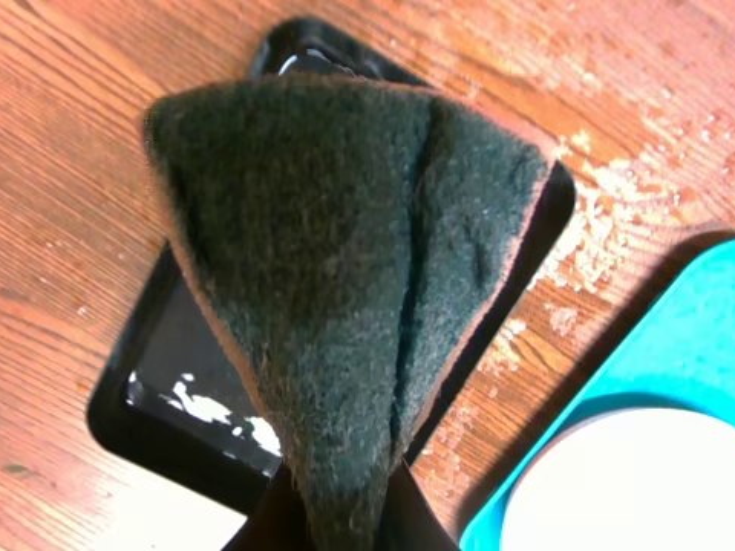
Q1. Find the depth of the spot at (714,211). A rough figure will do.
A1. 31cm

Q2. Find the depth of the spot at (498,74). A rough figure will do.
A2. 29cm

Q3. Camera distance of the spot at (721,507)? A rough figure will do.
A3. 35cm

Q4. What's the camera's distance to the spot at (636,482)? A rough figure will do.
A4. 34cm

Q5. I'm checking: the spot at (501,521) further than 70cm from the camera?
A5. no

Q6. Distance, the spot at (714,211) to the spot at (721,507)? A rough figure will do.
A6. 20cm

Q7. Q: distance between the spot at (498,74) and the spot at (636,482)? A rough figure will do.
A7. 28cm

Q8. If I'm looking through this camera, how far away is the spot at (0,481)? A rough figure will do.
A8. 33cm

